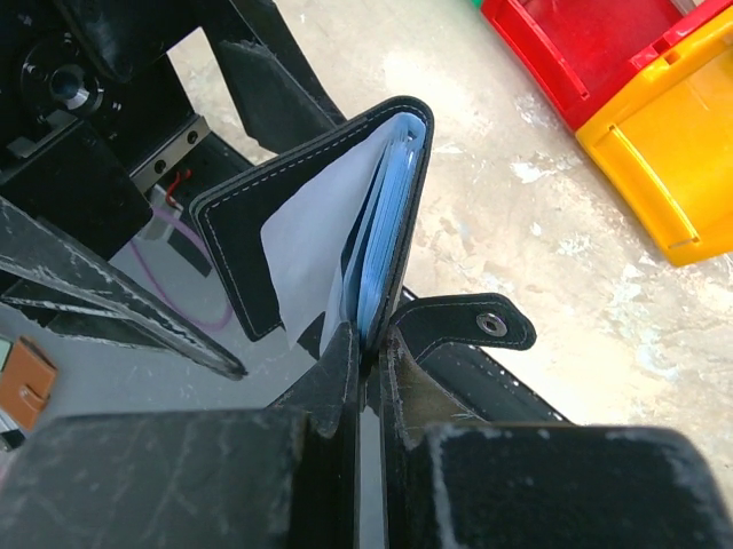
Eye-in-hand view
If I'm looking through this camera, how far away is point (191, 268)? [inches] Digits only.
=> 19.2
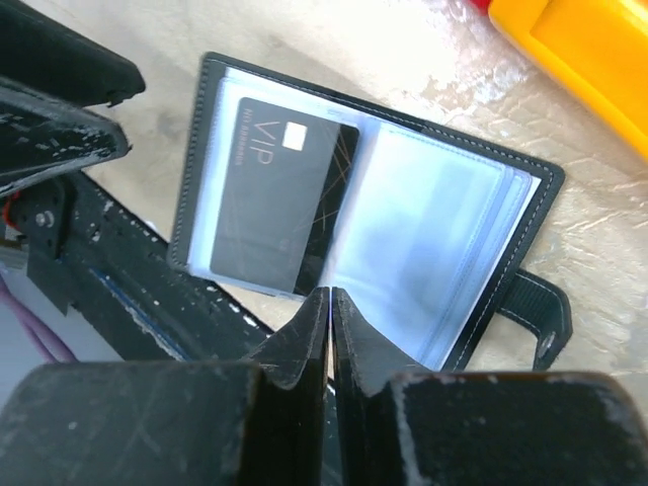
If I'm looking through this camera, how far away is point (487, 46)? [inches] Digits only.
=> 5.9
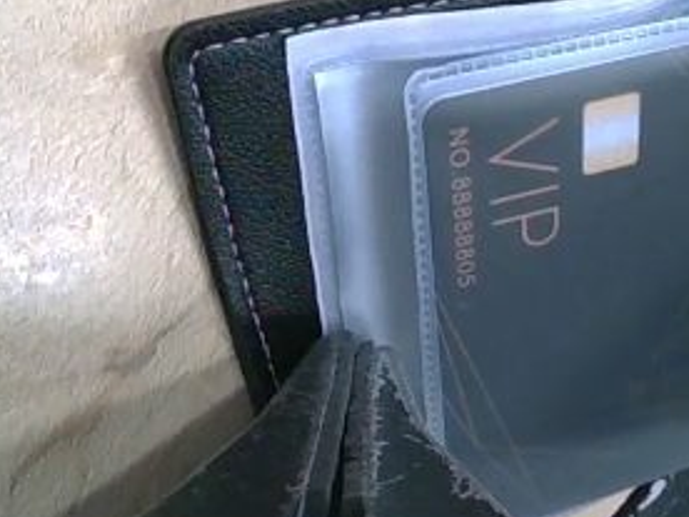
If I'm looking through this camera, how far away is point (328, 440)? [inches] Digits only.
=> 4.1
